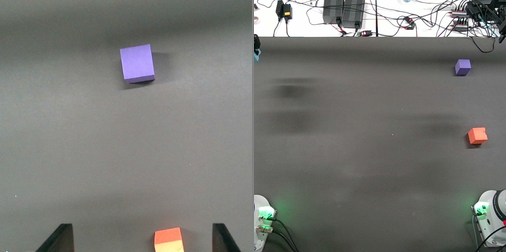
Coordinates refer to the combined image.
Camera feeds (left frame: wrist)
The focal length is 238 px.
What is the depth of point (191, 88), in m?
0.532
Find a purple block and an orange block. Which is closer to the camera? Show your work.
Purple block: pixel (137, 63), depth ≈ 47.4 cm
Orange block: pixel (170, 248), depth ≈ 52.5 cm
Comparison: 47.4 < 52.5
Answer: purple block
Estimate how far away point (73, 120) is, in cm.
55.2
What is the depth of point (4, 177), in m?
0.577
